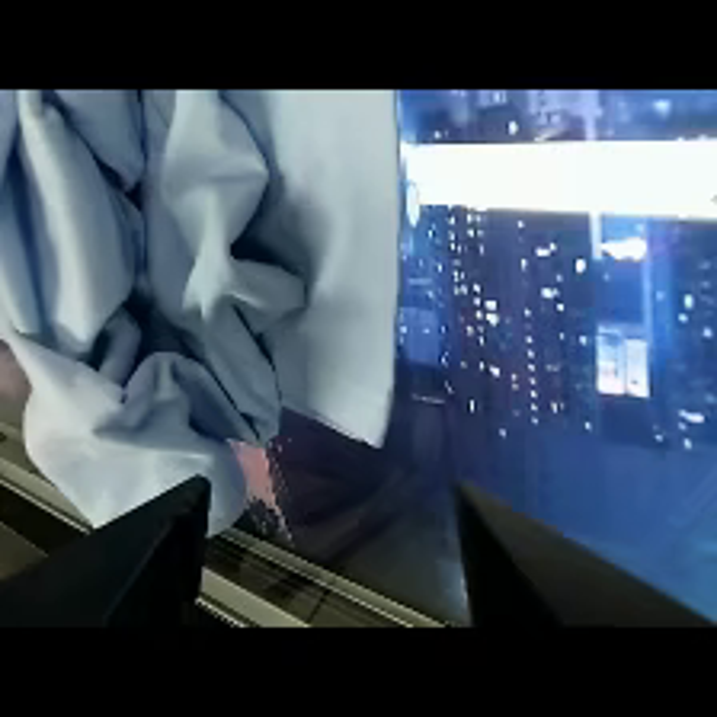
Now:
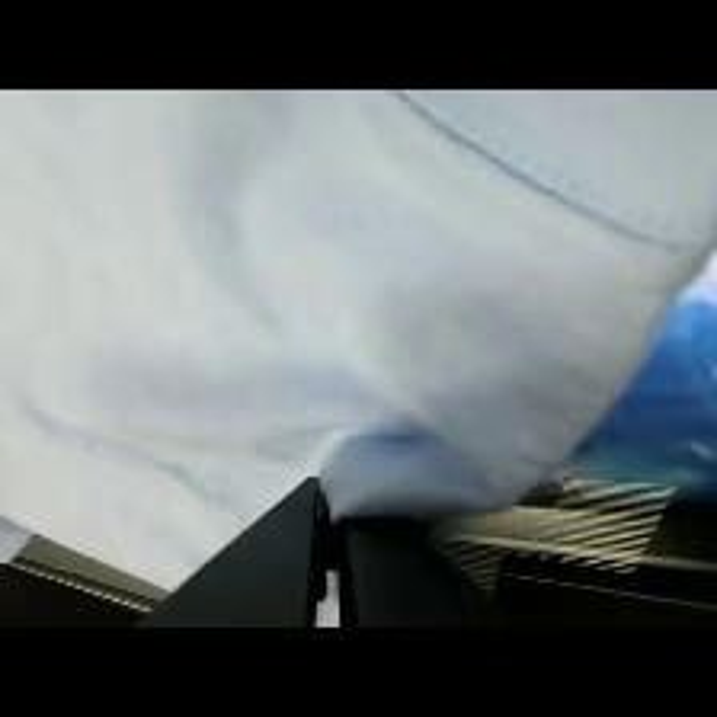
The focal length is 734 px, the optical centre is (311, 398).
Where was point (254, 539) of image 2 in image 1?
on the gripper
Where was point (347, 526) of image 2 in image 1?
on the gripper
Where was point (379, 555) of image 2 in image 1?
on the gripper
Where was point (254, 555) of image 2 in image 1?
on the gripper
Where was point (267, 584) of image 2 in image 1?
on the gripper
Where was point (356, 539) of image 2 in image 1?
on the gripper
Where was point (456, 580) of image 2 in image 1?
on the gripper
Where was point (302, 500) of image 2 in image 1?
on the gripper
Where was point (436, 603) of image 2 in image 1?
on the gripper
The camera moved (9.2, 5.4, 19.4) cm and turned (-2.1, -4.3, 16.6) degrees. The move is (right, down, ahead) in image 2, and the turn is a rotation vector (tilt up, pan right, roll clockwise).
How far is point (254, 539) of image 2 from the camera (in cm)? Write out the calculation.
In image 1: it moves with the camera, so can't triangulate
Estimated depth ≈ 12.7 cm
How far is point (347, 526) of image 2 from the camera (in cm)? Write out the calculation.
In image 1: it moves with the camera, so can't triangulate
Estimated depth ≈ 13.8 cm
